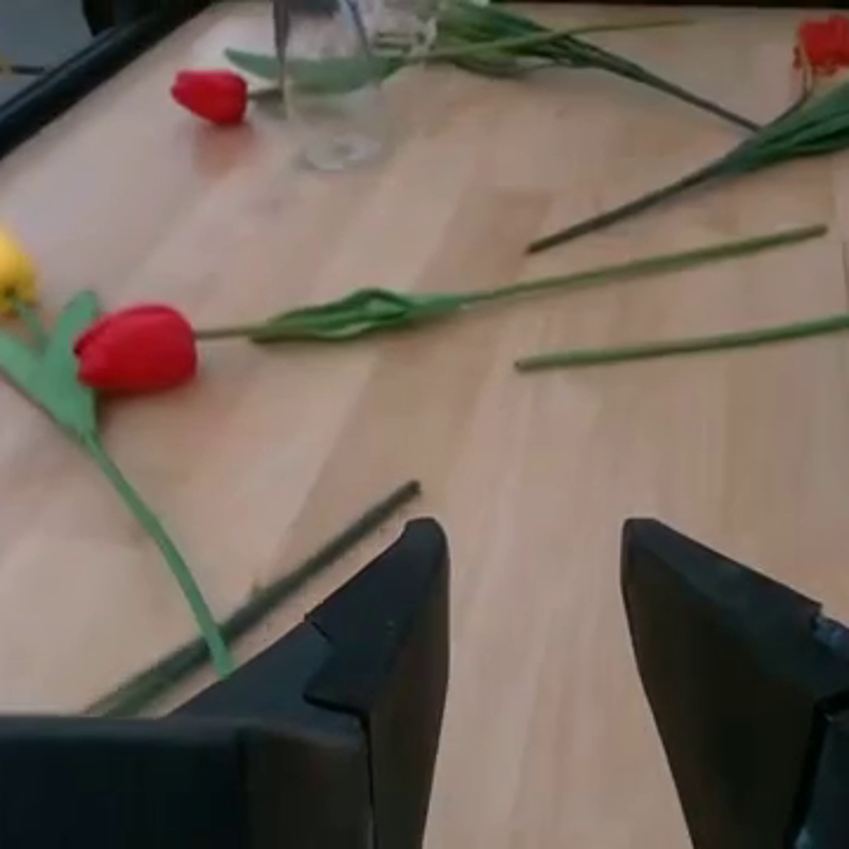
<question>please estimate depth for the green stem at pixel [142, 515]
[a] 57 centimetres
[b] 119 centimetres
[c] 251 centimetres
[d] 27 centimetres</question>
<answer>d</answer>
<question>How far apart are the red tulip at pixel [137, 350] and the green stem at pixel [142, 515] in real space, point to point?
[a] 4 centimetres
[b] 20 centimetres
[c] 12 centimetres
[d] 7 centimetres</question>
<answer>d</answer>
<question>What's the actual width across the red tulip at pixel [137, 350]? Roughly is fine.</question>
<answer>5 centimetres.</answer>
